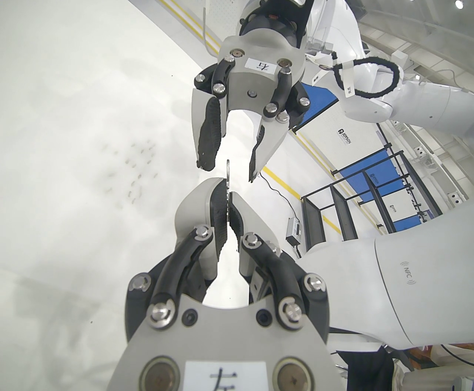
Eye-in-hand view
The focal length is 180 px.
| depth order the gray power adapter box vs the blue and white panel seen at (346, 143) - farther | the blue and white panel |
